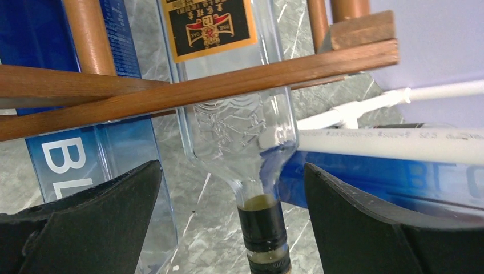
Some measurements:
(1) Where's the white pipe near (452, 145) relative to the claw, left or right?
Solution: Right
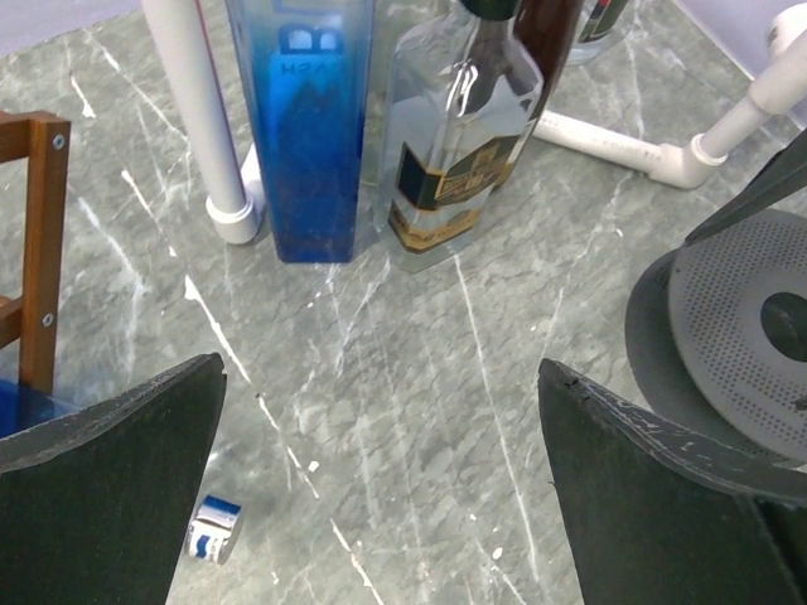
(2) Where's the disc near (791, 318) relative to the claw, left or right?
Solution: Right
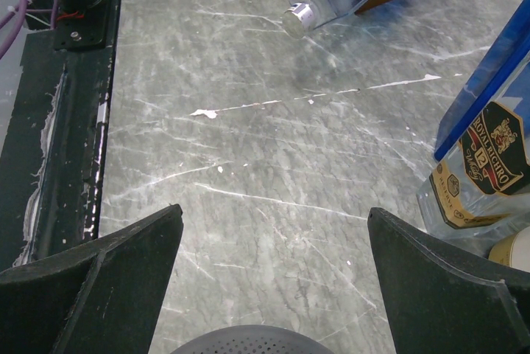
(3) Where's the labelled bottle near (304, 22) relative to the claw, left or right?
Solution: Right
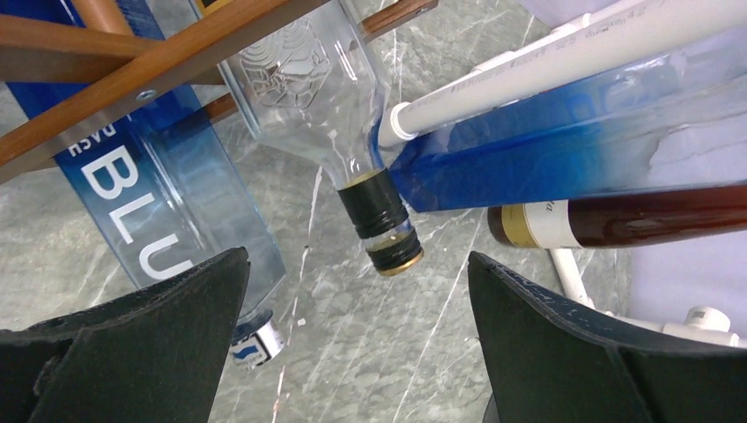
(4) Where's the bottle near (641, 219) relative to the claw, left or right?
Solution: Right
